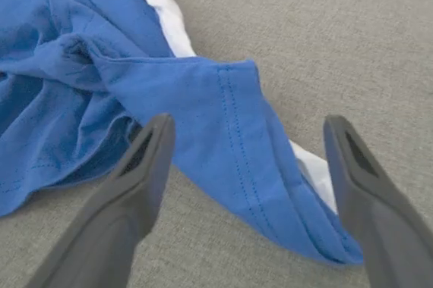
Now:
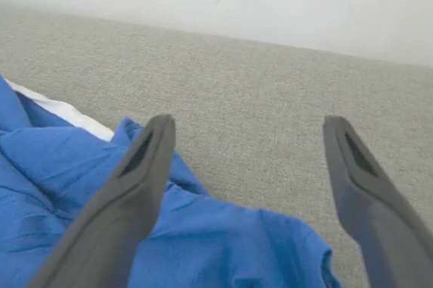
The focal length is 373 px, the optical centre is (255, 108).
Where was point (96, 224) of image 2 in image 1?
on the gripper
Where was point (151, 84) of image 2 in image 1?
[362, 28]
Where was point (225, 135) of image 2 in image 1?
out of view
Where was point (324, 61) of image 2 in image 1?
out of view
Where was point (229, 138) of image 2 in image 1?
out of view
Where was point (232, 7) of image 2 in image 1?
out of view
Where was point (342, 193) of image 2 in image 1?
on the gripper
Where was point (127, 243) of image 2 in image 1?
on the gripper
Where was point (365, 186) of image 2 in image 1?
on the gripper
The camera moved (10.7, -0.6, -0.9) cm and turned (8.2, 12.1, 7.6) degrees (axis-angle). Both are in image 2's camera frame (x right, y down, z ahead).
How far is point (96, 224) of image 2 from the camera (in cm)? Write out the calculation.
In image 1: it moves with the camera, so can't triangulate
Depth by eye: about 7.2 cm
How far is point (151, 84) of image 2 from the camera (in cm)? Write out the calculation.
In image 1: (362, 28)
Lens distortion: small
Corrected for the turn = (362, 28) rotated by (-8.2, -12.1, -7.6) degrees = (272, 77)
Shift in x = 272 - 151 = 121 px
Pixels from centre = 272 - 255 = 17 px
Depth = (focal length * move right - pixels from centre * move ahead) / shift = (373 * 10.7 - 17 * (-0.9)) / 121 = (3991.1 - (-15.3)) / 121 = 4006.4 / 121 = 33.1 cm
